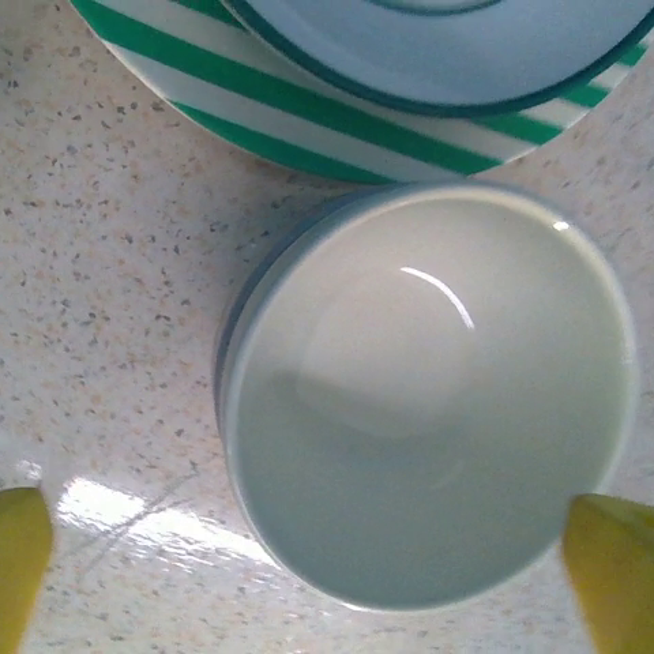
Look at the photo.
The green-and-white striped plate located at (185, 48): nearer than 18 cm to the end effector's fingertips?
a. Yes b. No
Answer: a
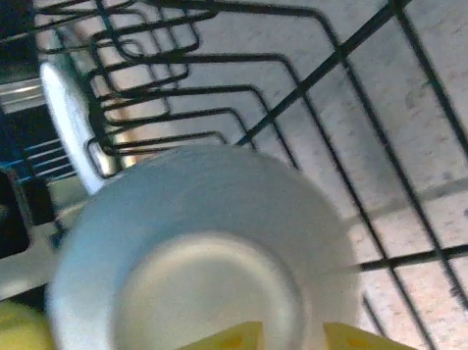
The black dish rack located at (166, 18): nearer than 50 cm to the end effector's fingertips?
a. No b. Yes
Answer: b
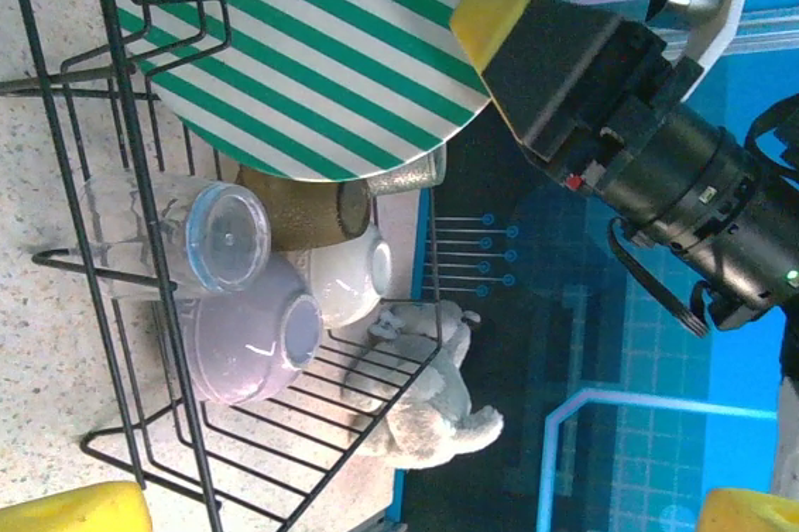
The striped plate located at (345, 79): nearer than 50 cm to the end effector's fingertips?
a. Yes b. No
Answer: a
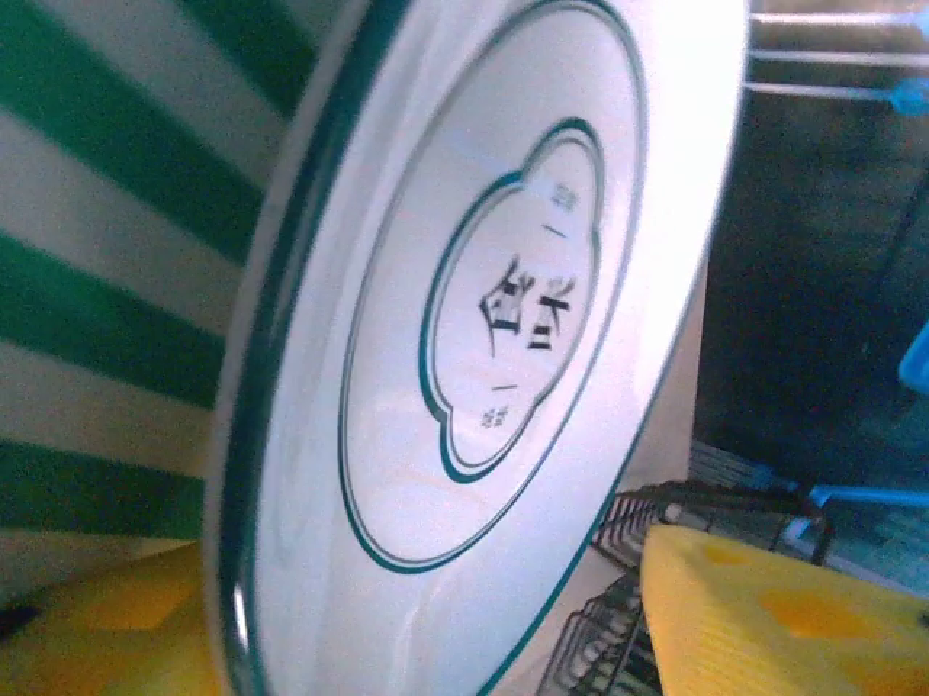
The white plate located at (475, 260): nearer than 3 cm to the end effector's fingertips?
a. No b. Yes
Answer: a
